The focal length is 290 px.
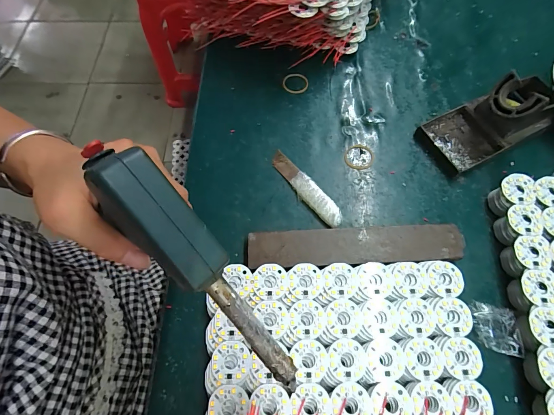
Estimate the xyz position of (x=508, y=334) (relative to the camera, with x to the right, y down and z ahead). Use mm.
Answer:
(196, 107, 246)

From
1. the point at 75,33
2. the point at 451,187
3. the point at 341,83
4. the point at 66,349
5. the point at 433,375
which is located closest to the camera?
the point at 433,375

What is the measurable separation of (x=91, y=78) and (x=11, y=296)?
138.7 centimetres

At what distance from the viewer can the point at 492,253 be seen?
0.929ft

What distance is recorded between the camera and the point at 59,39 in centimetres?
135.7

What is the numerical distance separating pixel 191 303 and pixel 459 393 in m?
0.23

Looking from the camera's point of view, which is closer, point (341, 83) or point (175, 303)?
point (175, 303)

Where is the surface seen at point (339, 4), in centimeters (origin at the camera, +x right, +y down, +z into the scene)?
(7.0, -22.8, 32.3)

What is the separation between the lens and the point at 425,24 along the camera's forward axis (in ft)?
1.29

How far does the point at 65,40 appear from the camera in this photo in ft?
4.43

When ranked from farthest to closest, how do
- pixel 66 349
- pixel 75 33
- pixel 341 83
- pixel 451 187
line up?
pixel 75 33 > pixel 341 83 > pixel 451 187 > pixel 66 349

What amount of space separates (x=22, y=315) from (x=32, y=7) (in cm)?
205.5

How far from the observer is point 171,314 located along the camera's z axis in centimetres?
27.4

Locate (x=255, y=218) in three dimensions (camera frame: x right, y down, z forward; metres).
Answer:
(-0.022, 0.011, 0.303)

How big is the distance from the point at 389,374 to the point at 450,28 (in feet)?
1.42

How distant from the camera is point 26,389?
0.23 m

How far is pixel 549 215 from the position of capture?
26.8 centimetres

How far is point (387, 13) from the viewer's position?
0.41 metres

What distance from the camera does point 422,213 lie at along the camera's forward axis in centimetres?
30.1

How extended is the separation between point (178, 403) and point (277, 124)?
0.934ft

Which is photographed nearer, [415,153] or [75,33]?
[415,153]

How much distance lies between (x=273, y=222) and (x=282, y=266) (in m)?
0.05

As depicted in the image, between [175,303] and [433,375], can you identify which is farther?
[175,303]
